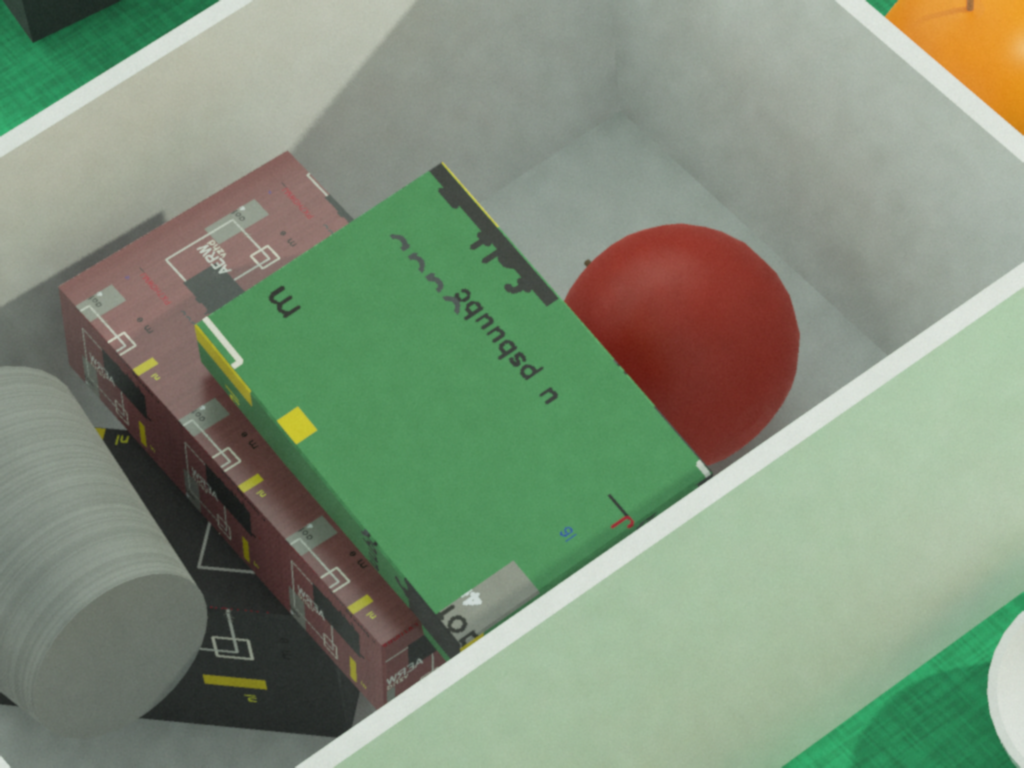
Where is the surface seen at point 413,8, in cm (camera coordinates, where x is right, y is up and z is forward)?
(-3.3, 12.8, 146.5)

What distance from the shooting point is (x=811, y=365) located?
150.8 cm

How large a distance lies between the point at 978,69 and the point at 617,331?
0.177 meters

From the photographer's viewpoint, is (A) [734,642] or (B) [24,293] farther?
(B) [24,293]

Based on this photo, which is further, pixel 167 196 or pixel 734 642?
pixel 167 196

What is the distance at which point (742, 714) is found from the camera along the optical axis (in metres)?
1.373

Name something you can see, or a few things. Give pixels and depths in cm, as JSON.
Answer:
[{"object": "box", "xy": [447, 409], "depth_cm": 133.6}]

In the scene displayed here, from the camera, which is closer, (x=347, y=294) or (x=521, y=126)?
(x=347, y=294)

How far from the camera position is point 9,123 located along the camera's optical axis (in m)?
1.609

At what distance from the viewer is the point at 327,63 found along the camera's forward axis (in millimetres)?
1454

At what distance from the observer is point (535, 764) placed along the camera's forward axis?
1305 millimetres

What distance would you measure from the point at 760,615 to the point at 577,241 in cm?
25.1

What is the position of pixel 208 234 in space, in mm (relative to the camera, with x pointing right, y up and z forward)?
(-99, 49, 1410)

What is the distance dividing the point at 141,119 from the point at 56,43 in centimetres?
23.2

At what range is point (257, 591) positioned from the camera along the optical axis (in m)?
1.382

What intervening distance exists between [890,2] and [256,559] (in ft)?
1.245

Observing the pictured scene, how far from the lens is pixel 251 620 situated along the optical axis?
1.381 m

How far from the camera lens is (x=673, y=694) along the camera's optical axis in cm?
133.4
